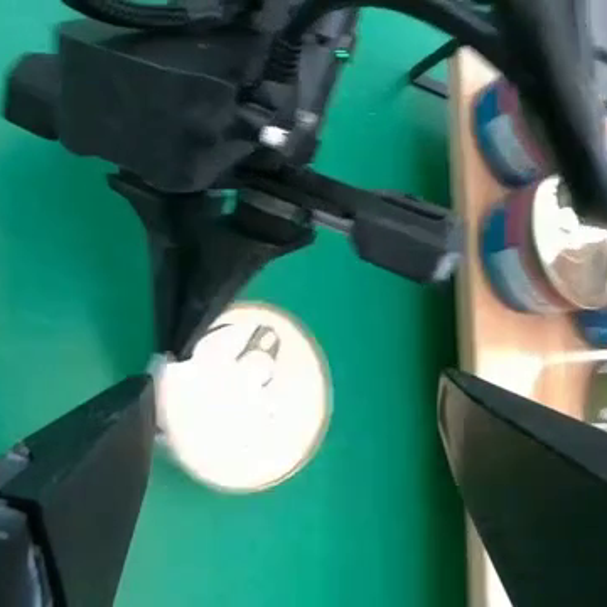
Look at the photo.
The blue-labelled can at pixel (548, 258) measures 79 millimetres across.
The range from the camera to the blue-labelled can at pixel (548, 258) is 316 millimetres.
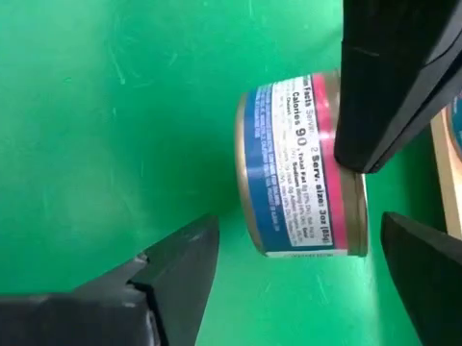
The blue-and-red labelled tin at pixel (302, 195) measures 37 millimetres across.
The range from the camera to the blue-and-red labelled tin at pixel (302, 195) is 114 millimetres.
